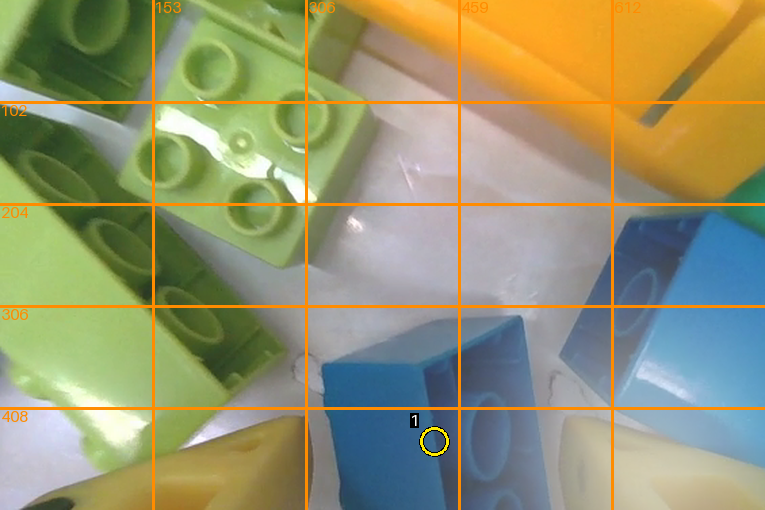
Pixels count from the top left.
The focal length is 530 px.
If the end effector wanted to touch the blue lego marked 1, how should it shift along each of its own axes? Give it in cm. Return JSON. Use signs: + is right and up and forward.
{"right_cm": -0.1, "up_cm": 1.7, "forward_cm": -1.6}
